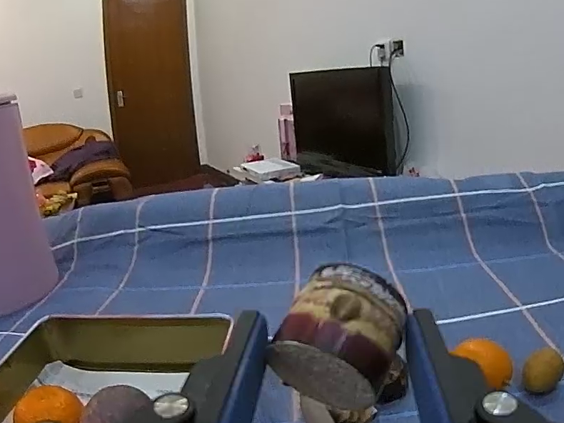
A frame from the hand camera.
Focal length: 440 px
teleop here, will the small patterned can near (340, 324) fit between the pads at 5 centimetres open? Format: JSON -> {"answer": true}
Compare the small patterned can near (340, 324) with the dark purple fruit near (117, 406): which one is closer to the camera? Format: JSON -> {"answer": "small patterned can"}
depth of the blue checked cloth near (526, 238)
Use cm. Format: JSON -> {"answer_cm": 43.5}
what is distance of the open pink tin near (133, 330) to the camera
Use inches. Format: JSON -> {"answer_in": 10.2}
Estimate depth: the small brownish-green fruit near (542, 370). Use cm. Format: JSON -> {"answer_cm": 22.5}
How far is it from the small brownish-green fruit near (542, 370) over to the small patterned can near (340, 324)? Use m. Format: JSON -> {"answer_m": 0.181}
